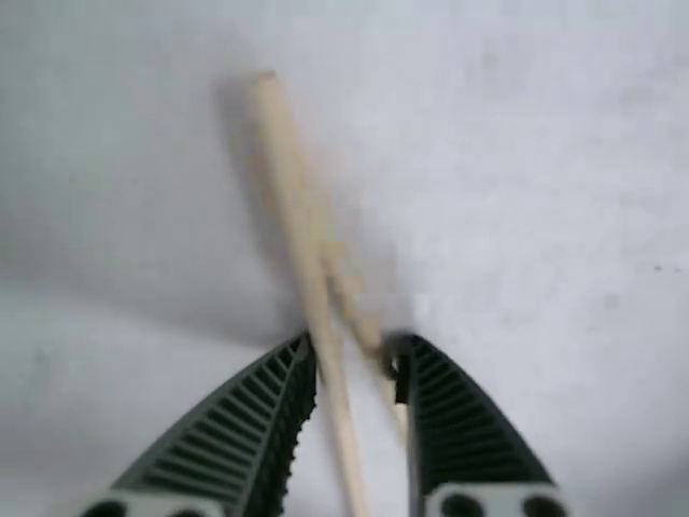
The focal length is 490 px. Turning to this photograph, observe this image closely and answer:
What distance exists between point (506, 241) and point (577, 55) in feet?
0.15

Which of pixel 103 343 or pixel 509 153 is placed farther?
pixel 103 343

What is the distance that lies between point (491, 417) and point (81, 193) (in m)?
0.10

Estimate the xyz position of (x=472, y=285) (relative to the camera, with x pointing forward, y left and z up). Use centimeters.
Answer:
(13.3, -3.7, -0.9)

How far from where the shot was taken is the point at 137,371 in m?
0.15

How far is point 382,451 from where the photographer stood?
0.593ft

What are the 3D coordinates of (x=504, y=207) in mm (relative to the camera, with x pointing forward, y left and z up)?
(118, -41, 11)

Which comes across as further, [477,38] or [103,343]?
[103,343]

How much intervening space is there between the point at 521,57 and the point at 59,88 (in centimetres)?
9.4

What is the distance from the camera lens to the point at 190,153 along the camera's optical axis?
11.0 centimetres

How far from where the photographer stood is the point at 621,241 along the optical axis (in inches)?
4.85

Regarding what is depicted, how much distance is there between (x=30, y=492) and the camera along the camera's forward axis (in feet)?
0.65

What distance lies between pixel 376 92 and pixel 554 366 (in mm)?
104

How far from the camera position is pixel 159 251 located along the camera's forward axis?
0.13 meters

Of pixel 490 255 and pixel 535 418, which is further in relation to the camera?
pixel 535 418

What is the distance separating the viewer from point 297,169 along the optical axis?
0.11 m

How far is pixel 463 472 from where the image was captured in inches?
3.31

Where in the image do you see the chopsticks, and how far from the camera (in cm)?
(292, 206), 11.6 cm
